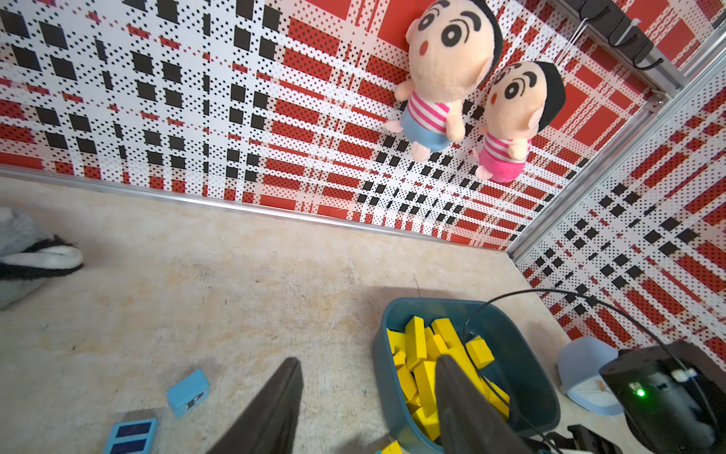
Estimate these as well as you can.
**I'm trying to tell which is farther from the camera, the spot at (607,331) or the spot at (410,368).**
The more distant is the spot at (607,331).

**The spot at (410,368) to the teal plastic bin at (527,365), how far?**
roughly 0.193 meters

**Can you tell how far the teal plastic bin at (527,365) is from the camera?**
0.384 meters.

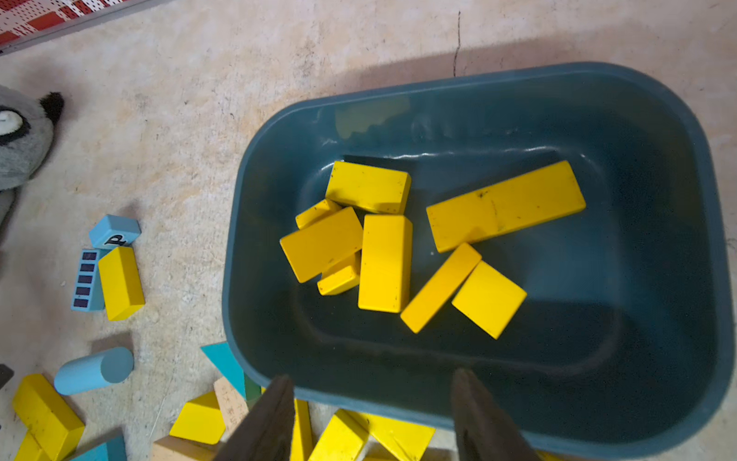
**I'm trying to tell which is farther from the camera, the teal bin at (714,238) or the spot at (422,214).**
The more distant is the spot at (422,214).

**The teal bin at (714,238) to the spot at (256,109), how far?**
roughly 0.323 meters

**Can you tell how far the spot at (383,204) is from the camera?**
0.221 meters.

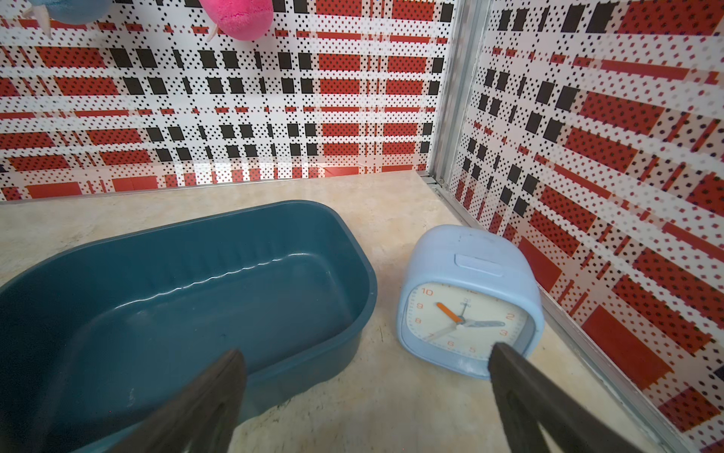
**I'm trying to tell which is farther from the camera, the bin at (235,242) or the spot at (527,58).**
The more distant is the spot at (527,58).

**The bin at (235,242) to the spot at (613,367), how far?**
roughly 0.376 meters

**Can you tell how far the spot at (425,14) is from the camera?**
0.406 meters.

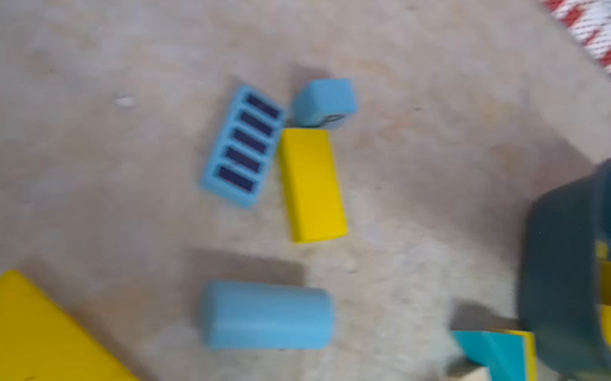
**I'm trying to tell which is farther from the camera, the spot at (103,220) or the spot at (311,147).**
The more distant is the spot at (311,147).

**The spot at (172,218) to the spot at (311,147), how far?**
roughly 0.085 meters

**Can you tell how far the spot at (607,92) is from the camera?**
0.479 meters.

